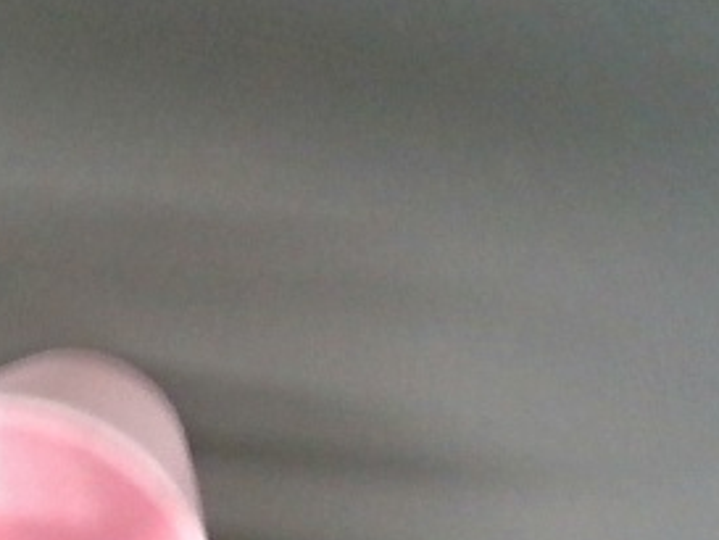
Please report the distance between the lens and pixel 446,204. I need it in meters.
0.254 meters.
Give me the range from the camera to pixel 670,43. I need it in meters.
0.256 meters.
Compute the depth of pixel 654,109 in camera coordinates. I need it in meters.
0.257 meters.
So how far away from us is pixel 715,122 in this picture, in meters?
0.259 meters.
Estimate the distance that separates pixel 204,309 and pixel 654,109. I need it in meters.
0.115 meters.
